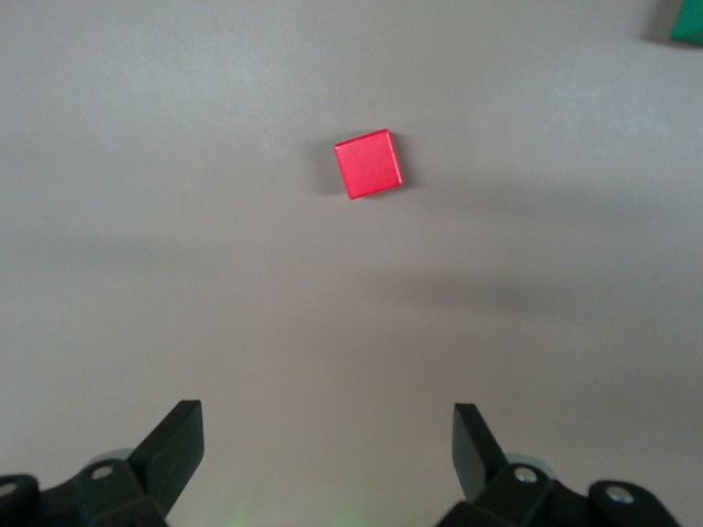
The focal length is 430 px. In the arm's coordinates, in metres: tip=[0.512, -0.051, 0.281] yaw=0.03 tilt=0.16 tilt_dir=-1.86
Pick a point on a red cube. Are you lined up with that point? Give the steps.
Red cube: at (368, 164)
Where the gripper would land: (358, 260)
Gap right in the image ≈ 0.013 m
Gap up in the image ≈ 0.098 m
Image right, in the arm's axes = (cos(yaw), sin(yaw)) = (cos(0.03), sin(0.03)) = (1.000, 0.030)
Image up, in the arm's axes = (-sin(yaw), cos(yaw)) = (-0.030, 1.000)
Move = gap right × image right + gap up × image up = 0.013 × (1.000, 0.030) + 0.098 × (-0.030, 1.000) = (0.010, 0.098) m
Target = tip + move = (0.512, -0.051) + (0.010, 0.098) = (0.522, 0.047) m
Distance to move = √(0.010² + 0.098²) = 0.099 m
Lined up (within 0.02 m)? 0.099 ≥ 0.02, so no
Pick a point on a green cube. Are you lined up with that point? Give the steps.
Green cube: at (687, 22)
Where the gripper would land: (358, 260)
Gap right in the image ≈ 0.285 m
Gap up in the image ≈ 0.210 m
Image right, in the arm's axes = (cos(yaw), sin(yaw)) = (cos(0.03), sin(0.03)) = (1.000, 0.030)
Image up, in the arm's axes = (-sin(yaw), cos(yaw)) = (-0.030, 1.000)
Move = gap right × image right + gap up × image up = 0.285 × (1.000, 0.030) + 0.210 × (-0.030, 1.000) = (0.279, 0.219) m
Target = tip + move = (0.512, -0.051) + (0.279, 0.219) = (0.791, 0.168) m
Distance to move = √(0.279² + 0.219²) = 0.355 m
Lined up (within 0.02 m)? 0.355 ≥ 0.02, so no
